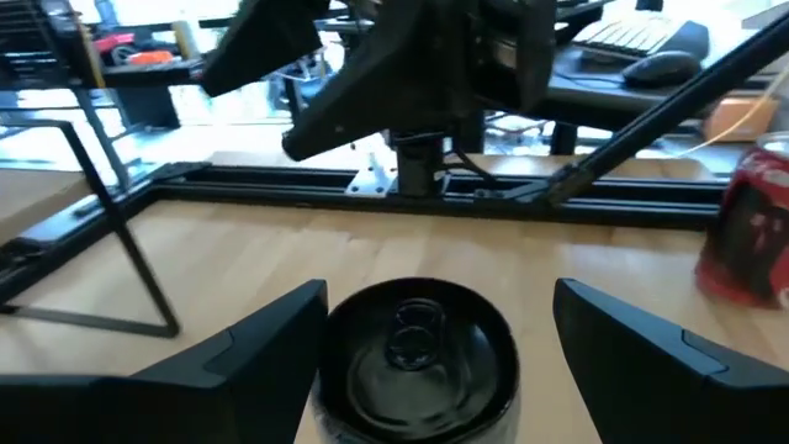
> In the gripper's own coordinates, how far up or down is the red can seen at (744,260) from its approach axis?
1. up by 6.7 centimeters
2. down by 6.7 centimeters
2. down by 6.7 centimeters
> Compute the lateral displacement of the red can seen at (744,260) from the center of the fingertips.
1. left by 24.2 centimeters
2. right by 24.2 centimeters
2. right by 24.2 centimeters
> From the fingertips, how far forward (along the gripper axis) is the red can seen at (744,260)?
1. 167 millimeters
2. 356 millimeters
1. 167 millimeters
